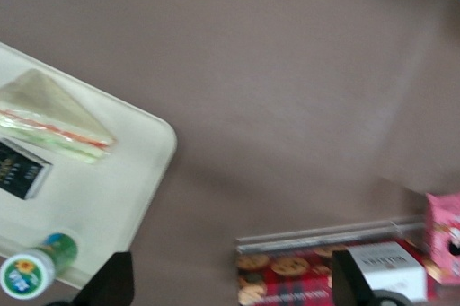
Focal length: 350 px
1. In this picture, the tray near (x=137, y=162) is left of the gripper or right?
left
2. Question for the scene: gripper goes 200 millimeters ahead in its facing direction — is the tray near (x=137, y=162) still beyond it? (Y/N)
Y
